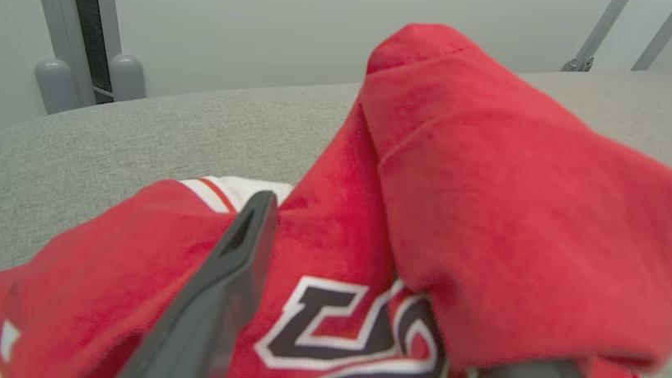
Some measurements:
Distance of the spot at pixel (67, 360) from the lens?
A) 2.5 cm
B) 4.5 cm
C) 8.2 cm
C
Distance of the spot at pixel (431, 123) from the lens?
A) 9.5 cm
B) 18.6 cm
A
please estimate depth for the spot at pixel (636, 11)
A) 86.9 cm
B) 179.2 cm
A
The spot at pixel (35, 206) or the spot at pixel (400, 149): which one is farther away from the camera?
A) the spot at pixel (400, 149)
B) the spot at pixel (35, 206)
B
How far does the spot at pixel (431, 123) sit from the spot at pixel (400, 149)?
1.0 cm
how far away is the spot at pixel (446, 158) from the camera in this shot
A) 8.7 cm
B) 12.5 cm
A
